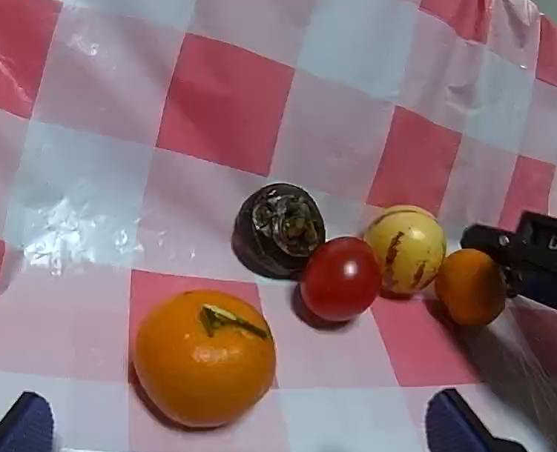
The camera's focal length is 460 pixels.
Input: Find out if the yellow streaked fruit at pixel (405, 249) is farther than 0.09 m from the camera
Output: Yep.
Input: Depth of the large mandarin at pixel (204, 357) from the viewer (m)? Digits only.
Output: 0.12
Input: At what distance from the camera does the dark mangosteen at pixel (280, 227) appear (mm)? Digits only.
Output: 200
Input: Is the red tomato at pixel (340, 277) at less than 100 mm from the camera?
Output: Nope.
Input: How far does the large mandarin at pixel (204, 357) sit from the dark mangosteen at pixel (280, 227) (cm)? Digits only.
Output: 9
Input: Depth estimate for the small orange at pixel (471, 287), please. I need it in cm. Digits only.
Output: 21
